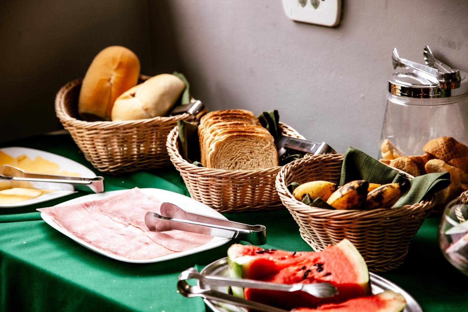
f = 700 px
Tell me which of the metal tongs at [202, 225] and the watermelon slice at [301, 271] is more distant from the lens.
The metal tongs is further.
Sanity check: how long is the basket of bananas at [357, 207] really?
Roughly 20.6 centimetres at its longest.
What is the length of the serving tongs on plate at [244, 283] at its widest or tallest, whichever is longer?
19.4 centimetres, roughly.
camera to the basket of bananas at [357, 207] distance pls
94.4 centimetres from the camera.
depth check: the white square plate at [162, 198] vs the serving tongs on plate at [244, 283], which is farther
The more distant is the white square plate.
